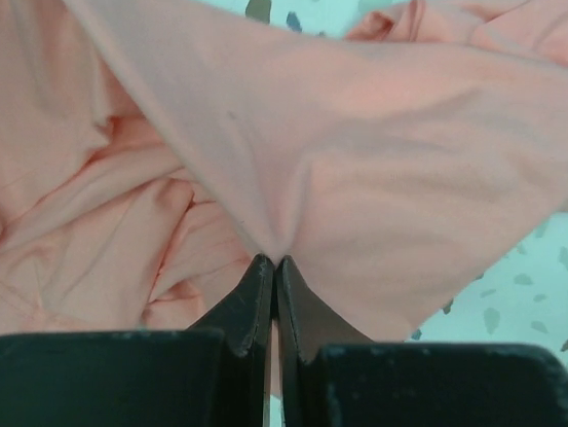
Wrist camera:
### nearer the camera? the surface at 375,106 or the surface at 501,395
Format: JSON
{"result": "surface at 501,395"}

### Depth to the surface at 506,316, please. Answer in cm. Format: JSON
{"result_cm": 27.4}

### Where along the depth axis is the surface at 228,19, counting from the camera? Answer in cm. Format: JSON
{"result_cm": 20.9}

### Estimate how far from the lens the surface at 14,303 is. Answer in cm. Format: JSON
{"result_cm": 23.4}

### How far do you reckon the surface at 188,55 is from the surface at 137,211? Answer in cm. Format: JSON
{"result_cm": 8.7}

